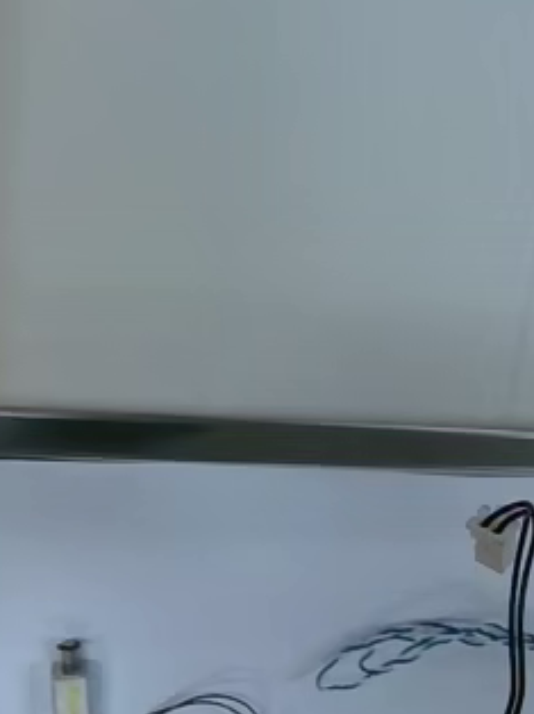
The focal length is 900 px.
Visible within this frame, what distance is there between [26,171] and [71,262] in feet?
0.086

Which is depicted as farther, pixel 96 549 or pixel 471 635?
pixel 471 635

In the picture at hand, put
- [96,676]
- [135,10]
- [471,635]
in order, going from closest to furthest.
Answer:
[135,10] → [96,676] → [471,635]

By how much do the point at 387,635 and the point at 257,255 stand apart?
0.128 meters

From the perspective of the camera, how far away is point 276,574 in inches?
10.68

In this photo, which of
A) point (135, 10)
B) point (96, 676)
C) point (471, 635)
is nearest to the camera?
point (135, 10)

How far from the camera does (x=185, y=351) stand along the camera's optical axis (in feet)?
0.848

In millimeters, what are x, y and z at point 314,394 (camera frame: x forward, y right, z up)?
(268, 14, -12)

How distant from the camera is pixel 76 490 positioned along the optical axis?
254 mm

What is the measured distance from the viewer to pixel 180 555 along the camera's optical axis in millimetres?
264

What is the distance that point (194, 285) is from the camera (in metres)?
0.256

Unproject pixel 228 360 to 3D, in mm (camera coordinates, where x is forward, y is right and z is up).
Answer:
(261, -11, -2)

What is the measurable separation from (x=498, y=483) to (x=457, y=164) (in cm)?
9.8

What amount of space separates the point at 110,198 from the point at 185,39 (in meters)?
0.046

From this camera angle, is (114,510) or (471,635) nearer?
(114,510)

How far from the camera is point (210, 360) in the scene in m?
0.260

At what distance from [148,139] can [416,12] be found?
83 mm

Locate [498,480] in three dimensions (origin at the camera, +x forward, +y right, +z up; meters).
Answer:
(0.282, 0.074, -0.040)

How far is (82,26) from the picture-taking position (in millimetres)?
241

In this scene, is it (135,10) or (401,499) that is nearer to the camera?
(135,10)

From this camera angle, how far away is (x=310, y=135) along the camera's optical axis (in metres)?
0.257

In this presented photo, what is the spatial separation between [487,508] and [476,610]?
36mm

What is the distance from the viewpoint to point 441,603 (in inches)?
11.23
